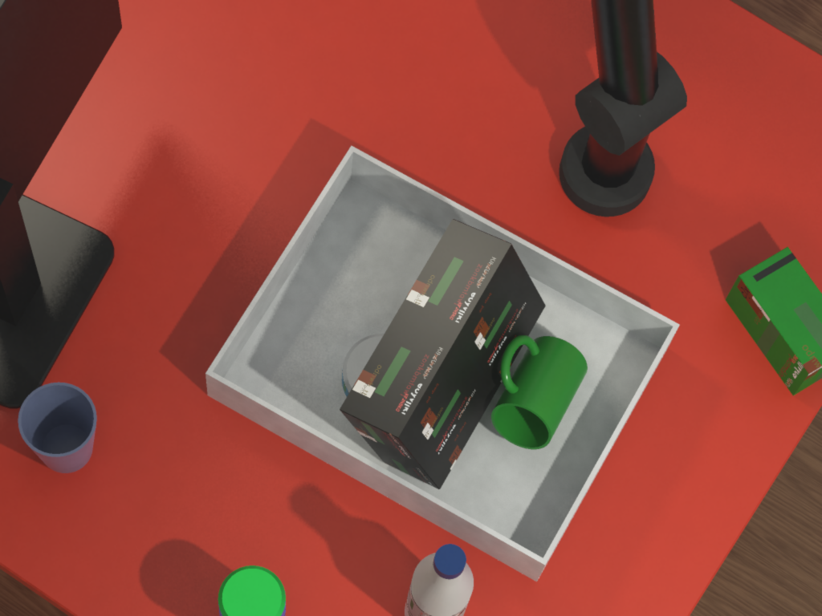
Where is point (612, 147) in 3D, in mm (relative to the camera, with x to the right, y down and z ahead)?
(208, -166, 2281)

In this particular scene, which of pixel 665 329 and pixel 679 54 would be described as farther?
pixel 679 54

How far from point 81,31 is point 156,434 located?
0.433m

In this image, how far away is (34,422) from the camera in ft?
7.452

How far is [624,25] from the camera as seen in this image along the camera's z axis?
84.31 inches

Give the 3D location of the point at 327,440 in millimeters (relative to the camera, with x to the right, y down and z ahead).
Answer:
(-85, 136, 2263)

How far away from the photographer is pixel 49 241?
2389 millimetres

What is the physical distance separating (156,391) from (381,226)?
307 mm

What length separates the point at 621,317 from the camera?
93.66 inches

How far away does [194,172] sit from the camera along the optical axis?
2437 millimetres

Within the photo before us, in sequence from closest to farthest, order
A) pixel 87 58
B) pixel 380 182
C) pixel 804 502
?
pixel 87 58, pixel 380 182, pixel 804 502

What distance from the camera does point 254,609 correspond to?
215.1 centimetres

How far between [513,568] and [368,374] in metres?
0.275

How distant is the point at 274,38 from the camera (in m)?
2.499

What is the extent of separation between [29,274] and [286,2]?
45.4cm

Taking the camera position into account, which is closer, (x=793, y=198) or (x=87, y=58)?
(x=87, y=58)

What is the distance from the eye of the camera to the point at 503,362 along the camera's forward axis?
89.44 inches
